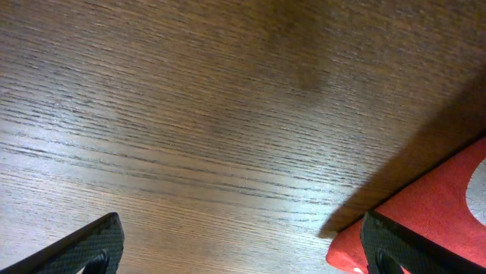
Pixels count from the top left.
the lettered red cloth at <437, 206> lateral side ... right
